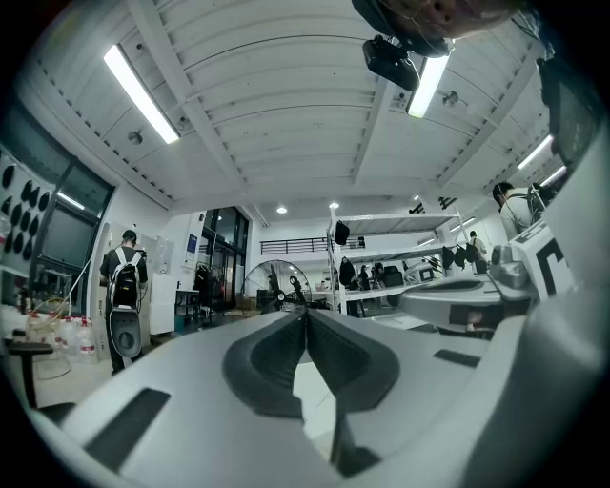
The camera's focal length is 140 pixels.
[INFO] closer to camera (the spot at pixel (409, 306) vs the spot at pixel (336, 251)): the spot at pixel (409, 306)
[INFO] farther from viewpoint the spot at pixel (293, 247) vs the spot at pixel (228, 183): the spot at pixel (293, 247)
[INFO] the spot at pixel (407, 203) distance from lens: 21 ft
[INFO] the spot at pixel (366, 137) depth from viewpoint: 5 ft
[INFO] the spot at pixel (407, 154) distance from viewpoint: 6 ft
